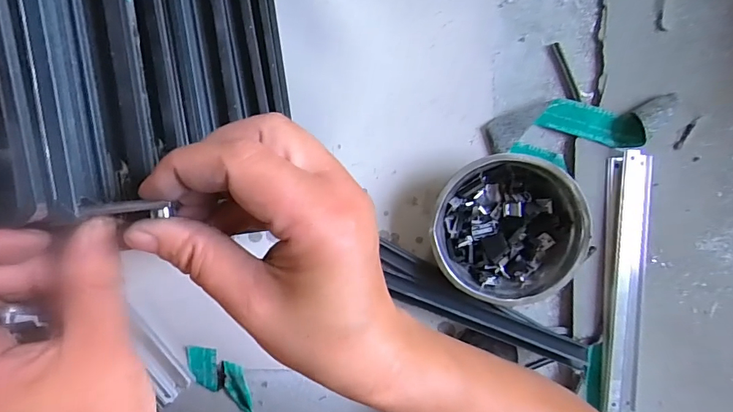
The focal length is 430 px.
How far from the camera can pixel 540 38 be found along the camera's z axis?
0.548 m

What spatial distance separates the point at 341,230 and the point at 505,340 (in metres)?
0.443

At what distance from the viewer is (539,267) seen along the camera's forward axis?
0.555 metres

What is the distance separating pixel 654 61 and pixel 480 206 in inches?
10.97

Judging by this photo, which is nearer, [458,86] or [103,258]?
[103,258]

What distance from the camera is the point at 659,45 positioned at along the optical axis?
0.536 metres

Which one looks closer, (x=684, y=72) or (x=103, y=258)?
(x=103, y=258)

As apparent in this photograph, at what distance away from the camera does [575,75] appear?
549 mm

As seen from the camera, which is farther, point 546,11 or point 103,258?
point 546,11

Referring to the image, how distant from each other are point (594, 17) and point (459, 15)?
0.546 ft

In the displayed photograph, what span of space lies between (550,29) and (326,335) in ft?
1.748

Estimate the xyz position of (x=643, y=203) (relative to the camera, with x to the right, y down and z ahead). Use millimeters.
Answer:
(346, -3, 538)

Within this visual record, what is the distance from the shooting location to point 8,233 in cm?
16.6

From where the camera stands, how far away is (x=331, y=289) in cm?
15.8

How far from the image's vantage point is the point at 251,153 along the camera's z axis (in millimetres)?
153

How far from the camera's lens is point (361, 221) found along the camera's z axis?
0.163 metres

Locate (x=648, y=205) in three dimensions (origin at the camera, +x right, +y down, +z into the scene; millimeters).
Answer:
(352, -1, 537)

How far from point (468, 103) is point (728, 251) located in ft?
1.209

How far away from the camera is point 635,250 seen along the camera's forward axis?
54.0 cm

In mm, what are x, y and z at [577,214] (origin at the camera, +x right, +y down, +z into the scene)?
(254, 11, 517)

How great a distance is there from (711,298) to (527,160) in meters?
0.303
